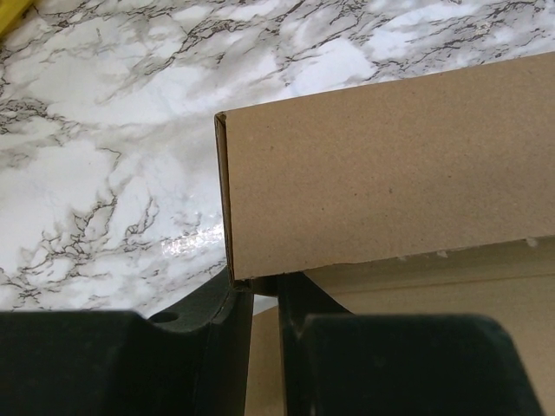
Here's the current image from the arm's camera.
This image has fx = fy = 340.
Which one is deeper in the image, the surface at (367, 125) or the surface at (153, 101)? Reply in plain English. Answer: In terms of distance to the camera, between the surface at (153, 101) and the surface at (367, 125) the larger belongs to the surface at (153, 101).
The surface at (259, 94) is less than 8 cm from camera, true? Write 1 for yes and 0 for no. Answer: 0
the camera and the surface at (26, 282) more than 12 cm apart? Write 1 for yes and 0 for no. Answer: 1
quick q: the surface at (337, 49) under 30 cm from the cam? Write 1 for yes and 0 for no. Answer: 1
